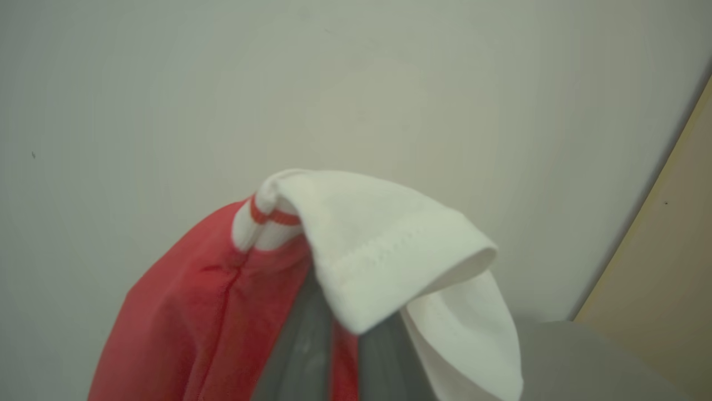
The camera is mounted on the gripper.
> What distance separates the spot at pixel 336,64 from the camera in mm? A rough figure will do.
391 millimetres
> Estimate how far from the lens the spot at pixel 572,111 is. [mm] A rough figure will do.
489 millimetres
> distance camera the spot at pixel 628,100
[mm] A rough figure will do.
504 millimetres
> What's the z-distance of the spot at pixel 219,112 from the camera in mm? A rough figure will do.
382 millimetres
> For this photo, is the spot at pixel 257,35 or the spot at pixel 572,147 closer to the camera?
the spot at pixel 257,35
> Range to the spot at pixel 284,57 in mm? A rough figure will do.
373 millimetres
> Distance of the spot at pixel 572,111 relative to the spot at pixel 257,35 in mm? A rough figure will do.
557 millimetres
